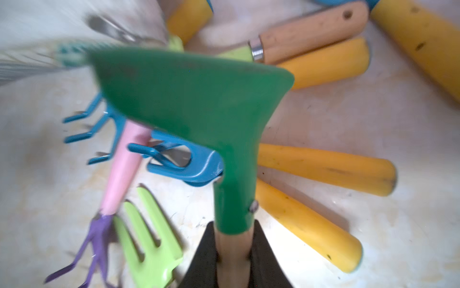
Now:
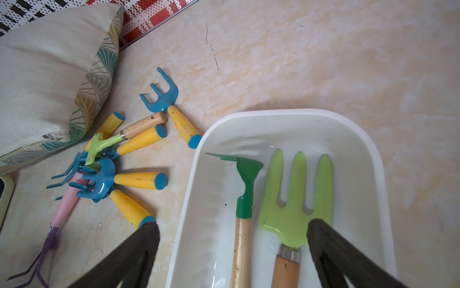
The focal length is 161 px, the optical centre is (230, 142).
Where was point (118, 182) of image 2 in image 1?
[260, 162]
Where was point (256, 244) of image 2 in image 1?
out of view
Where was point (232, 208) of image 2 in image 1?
out of view
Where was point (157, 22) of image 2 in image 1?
out of view
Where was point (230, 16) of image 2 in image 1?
out of view
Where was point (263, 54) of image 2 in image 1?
out of view
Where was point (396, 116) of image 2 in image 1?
out of view
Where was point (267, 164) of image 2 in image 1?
out of view
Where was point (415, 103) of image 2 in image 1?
out of view
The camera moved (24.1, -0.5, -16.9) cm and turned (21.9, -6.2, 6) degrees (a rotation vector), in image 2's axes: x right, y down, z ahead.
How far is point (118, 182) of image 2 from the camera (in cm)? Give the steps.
In image 1: (260, 162)
Lens distortion: small
Corrected for the turn = (260, 162) rotated by (-21.9, 6.2, -6) degrees = (290, 228)
Parallax in x = 290 - 118 = 172 px
Pixels from centre = 290 - 230 = 60 px
Depth = (focal length · move right - pixels from centre · move ahead) / parallax = (161 · 24.1 - 60 · (-16.9)) / 172 = (3880.1 - (-1014)) / 172 = 4894.1 / 172 = 28.5 cm
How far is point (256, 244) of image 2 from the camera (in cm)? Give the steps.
In image 1: out of view, so can't triangulate
Depth ≈ 18.7 cm
